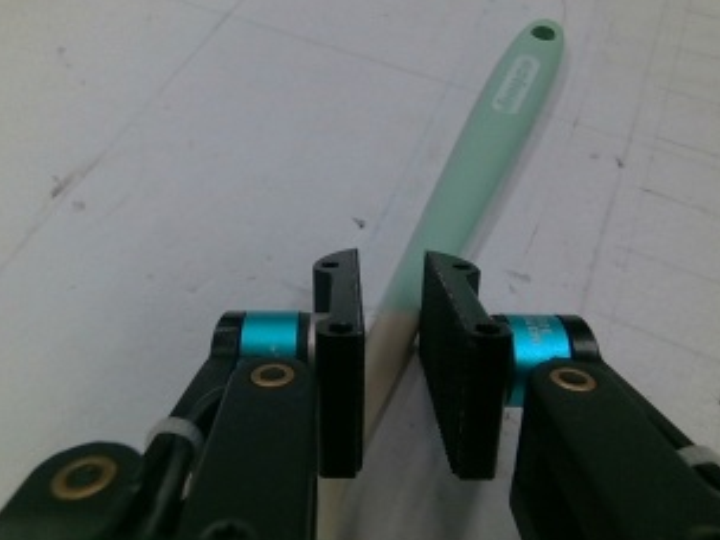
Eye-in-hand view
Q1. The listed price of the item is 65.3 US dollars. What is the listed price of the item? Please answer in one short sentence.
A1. The listed price of the item is 65.3 US dollars.

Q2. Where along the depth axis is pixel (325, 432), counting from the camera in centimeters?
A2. 7.5 centimeters.

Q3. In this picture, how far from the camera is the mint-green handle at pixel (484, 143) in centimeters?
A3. 13.4 centimeters.

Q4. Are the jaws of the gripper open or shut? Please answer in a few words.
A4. They are open.

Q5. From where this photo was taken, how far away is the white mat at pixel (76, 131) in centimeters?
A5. 13.5 centimeters.

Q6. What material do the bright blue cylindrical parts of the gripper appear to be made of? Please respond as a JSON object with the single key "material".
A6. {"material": "metal"}

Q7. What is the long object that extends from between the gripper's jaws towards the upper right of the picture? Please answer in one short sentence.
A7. It appears to be the handle of a utensil, coloured mint green and beige.

